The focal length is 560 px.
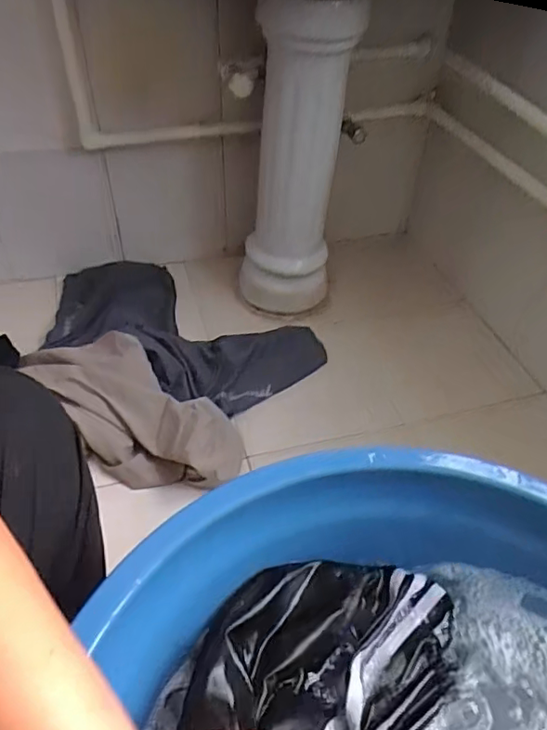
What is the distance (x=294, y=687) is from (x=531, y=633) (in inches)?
7.49

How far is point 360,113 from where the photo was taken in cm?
114.2

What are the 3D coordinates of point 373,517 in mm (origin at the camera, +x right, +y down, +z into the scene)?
(84, 129, 478)

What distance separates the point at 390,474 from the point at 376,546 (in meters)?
0.073

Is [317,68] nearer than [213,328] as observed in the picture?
Yes

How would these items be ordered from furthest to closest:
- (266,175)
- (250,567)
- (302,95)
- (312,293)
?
(312,293) > (266,175) > (302,95) > (250,567)

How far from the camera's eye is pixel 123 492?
92.1 centimetres

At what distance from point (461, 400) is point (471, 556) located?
641 millimetres

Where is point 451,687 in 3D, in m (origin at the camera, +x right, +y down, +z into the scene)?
(0.129, 0.233, 0.413)

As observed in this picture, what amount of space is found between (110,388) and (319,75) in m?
0.630

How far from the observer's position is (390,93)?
1.150 metres

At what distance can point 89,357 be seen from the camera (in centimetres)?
99.9

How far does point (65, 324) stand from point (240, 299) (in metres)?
0.418

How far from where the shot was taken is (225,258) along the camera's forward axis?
138.1cm

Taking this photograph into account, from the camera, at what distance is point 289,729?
13.94 inches

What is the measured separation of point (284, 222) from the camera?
116.4 cm

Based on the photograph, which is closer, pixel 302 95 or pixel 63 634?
pixel 63 634

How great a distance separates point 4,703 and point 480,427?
0.964 metres

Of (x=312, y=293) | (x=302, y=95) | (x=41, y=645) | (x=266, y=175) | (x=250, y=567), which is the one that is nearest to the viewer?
(x=41, y=645)

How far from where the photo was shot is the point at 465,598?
0.464 metres

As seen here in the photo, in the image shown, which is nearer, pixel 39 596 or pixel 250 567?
pixel 39 596

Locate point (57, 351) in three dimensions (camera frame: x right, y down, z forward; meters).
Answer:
(-0.406, -0.025, 1.046)

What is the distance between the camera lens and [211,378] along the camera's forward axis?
1.102 m
